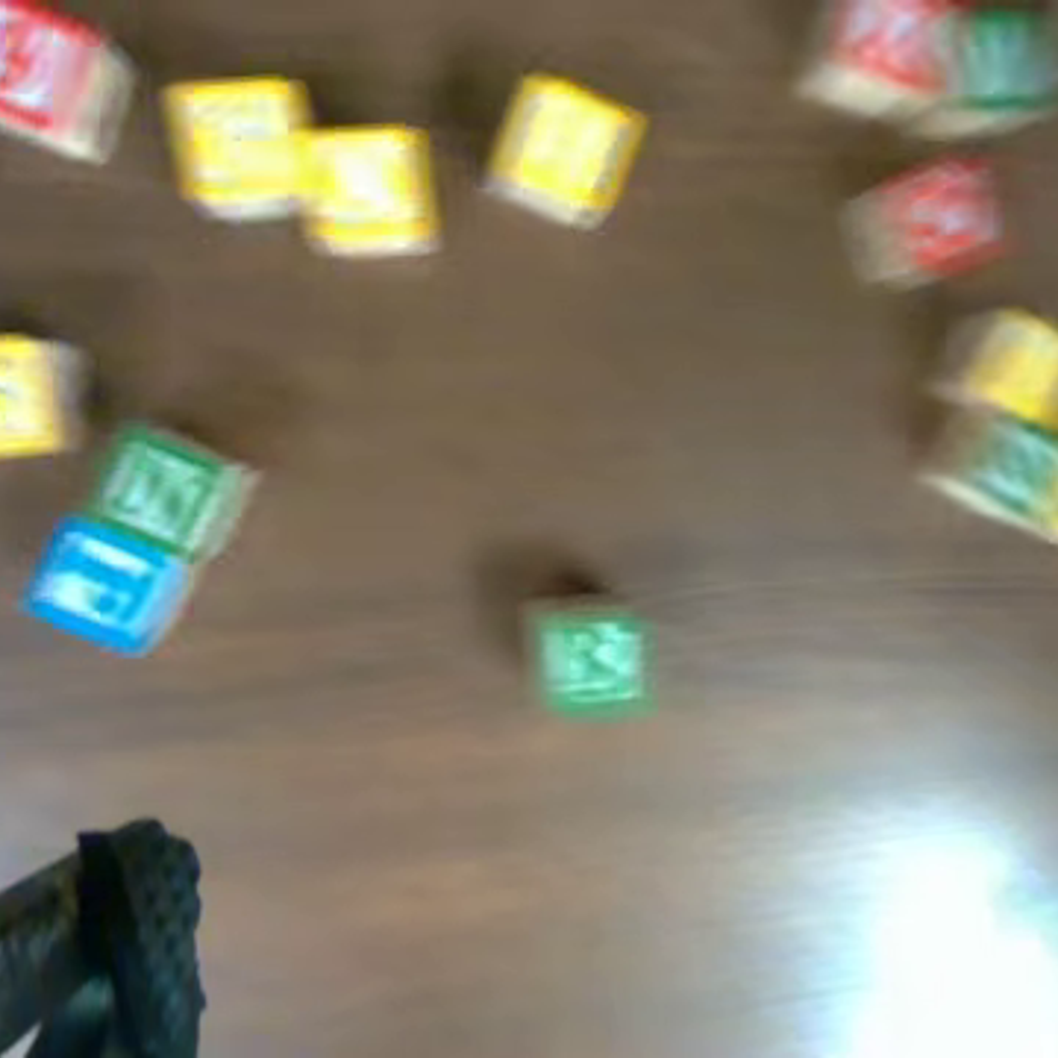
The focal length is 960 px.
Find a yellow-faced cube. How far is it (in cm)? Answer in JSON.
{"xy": [568, 136], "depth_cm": 28.3}
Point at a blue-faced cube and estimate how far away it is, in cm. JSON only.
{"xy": [113, 583], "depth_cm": 26.9}
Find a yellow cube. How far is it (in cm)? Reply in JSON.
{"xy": [365, 163], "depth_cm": 26.9}
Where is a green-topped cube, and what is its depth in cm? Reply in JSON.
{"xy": [171, 489], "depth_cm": 27.0}
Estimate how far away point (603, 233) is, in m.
0.32
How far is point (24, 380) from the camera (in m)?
0.26
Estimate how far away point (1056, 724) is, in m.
0.38
